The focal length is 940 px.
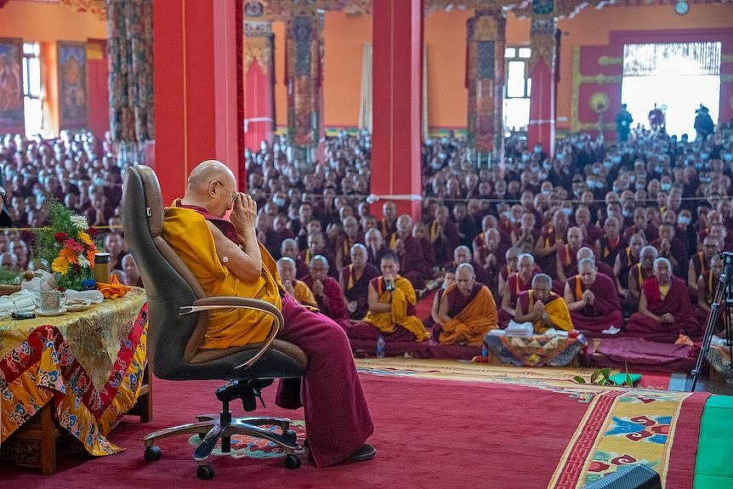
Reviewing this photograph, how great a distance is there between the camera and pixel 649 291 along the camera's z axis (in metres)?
8.19

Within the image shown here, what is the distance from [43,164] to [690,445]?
1464 centimetres

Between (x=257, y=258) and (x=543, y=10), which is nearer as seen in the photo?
(x=257, y=258)

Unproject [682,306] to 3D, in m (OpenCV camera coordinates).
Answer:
(2.72, 0.54, 8.07)

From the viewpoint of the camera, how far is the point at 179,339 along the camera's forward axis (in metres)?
3.46

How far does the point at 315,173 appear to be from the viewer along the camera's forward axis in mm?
15531

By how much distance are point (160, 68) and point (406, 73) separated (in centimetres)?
535

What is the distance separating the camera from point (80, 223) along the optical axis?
416 cm

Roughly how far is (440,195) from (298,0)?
5.09 metres

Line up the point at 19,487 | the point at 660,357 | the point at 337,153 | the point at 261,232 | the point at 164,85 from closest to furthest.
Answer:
the point at 19,487 < the point at 164,85 < the point at 660,357 < the point at 261,232 < the point at 337,153

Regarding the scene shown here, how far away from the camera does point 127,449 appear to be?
152 inches

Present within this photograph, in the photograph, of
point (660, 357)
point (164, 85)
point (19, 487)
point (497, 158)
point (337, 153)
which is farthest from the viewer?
point (337, 153)

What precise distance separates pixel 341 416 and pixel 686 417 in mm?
1760

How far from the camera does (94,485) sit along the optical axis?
3.44 metres

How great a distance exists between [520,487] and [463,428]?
2.57 feet

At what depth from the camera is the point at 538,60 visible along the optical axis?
17.5m

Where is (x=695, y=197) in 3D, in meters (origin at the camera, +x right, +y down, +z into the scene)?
(4.64, -0.66, 13.22)

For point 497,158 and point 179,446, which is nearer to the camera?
point 179,446

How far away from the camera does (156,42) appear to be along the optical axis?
5.77m

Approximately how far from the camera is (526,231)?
10555mm

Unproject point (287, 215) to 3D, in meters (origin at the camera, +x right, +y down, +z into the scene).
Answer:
(-1.06, -0.39, 12.63)

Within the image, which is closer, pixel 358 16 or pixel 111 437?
pixel 111 437

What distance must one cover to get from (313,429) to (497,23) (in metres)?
13.1
